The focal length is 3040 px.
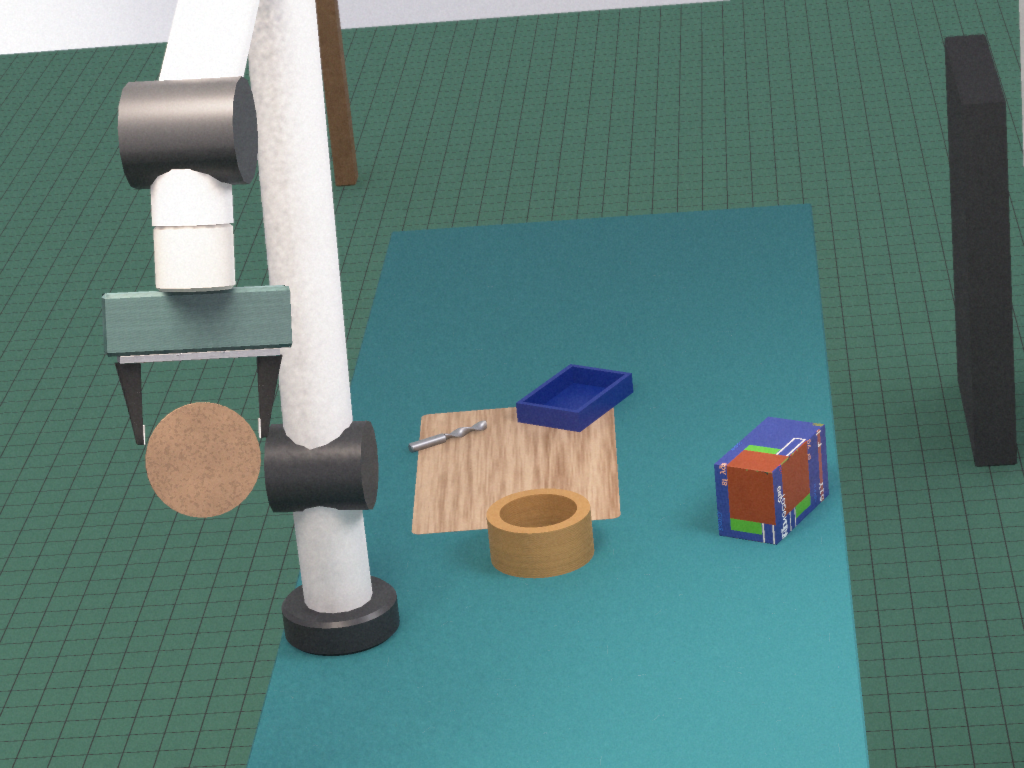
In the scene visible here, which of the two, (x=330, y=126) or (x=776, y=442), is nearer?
(x=776, y=442)

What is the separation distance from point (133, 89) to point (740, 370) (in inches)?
46.61

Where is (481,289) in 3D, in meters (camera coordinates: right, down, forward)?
(-0.037, -0.114, 3.660)

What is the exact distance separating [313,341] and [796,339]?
85.3 cm

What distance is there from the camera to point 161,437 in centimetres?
235.1

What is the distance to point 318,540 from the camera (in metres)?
2.785

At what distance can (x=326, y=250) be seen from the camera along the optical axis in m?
2.719

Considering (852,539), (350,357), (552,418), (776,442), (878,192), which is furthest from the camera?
(878,192)

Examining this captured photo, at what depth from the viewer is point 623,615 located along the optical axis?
283.0 cm

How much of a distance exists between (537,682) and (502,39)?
4.861 metres

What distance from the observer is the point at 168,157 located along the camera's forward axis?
7.565 ft

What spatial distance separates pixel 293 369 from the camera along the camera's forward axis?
8.985ft

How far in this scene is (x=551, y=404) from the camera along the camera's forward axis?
10.838 ft

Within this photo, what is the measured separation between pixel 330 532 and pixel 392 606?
10.0cm

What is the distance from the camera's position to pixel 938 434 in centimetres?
503.5

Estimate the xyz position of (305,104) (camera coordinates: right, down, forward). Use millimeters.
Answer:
(-182, -247, 2680)

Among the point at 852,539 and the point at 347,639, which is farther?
the point at 852,539
